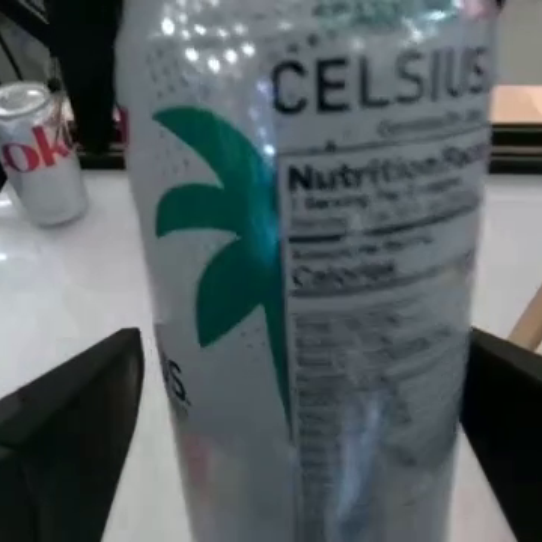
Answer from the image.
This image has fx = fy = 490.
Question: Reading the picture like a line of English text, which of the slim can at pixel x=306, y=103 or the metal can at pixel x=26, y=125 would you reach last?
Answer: the slim can

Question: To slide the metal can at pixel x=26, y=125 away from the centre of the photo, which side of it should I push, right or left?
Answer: right

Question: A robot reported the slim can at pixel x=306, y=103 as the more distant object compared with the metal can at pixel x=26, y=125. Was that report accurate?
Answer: no

